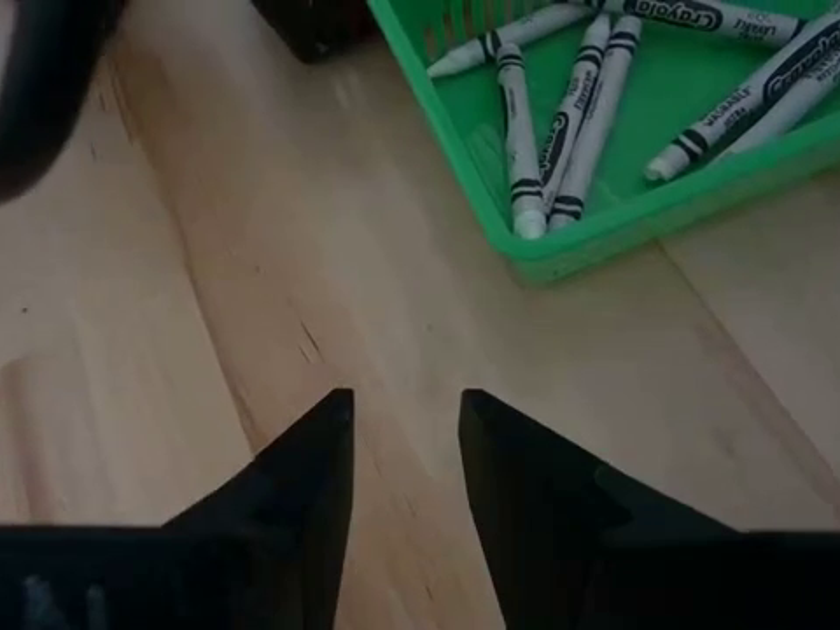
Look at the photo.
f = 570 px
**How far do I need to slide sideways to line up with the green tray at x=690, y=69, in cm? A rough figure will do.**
Right 9 cm

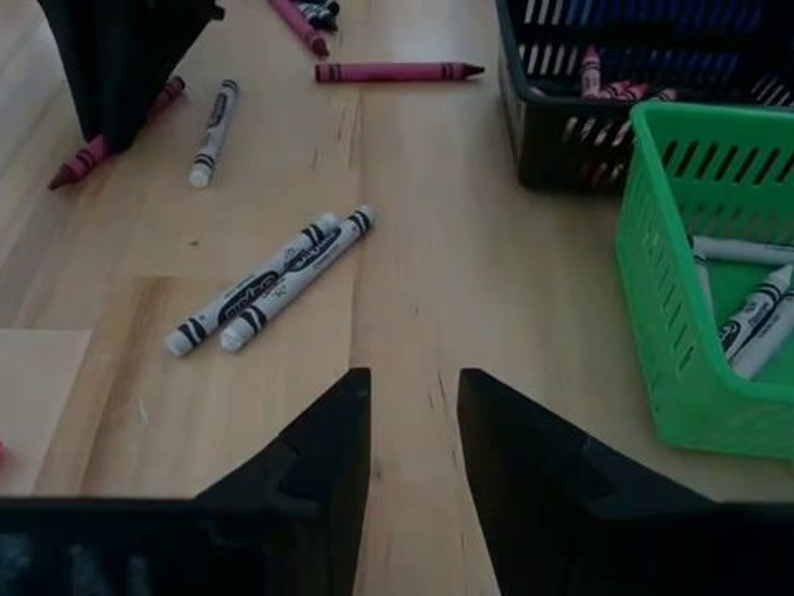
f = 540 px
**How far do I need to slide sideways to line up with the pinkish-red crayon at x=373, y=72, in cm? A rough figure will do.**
Left 1 cm

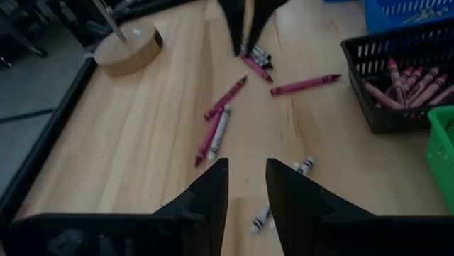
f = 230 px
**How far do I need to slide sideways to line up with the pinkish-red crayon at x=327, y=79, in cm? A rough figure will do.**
Right 12 cm

